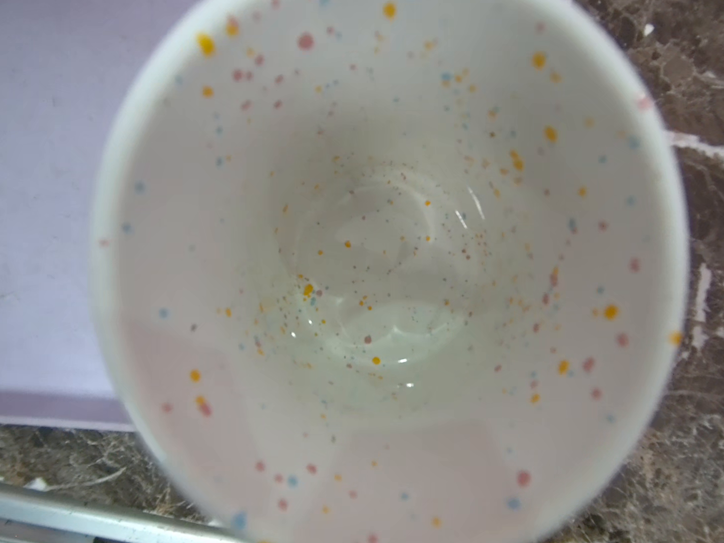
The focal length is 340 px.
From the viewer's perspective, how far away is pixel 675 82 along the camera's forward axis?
14.7 cm

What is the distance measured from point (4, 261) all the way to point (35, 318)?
0.02m

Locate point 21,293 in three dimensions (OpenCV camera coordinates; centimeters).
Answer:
(-13.9, 0.8, 15.0)

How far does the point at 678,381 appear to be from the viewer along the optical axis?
0.16 metres

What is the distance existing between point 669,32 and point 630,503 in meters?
0.21

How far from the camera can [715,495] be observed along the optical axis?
159 mm

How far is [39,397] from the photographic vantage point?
0.15 meters

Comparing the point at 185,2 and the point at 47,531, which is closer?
the point at 185,2

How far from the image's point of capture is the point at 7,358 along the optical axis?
0.496ft

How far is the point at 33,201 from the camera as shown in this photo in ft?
0.48

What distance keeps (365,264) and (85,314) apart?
0.395ft

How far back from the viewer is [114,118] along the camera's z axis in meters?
0.14

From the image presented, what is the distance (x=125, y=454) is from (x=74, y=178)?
113 mm

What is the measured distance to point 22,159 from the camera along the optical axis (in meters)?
0.15

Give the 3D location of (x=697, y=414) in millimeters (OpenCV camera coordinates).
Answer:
(169, 67, 157)

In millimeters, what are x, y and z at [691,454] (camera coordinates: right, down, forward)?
(167, 87, 158)

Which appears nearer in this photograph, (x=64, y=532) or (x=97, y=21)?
(x=97, y=21)

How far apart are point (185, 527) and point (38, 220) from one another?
0.456 feet

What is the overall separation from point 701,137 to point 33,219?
0.30 m

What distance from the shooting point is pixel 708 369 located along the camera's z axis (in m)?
0.15
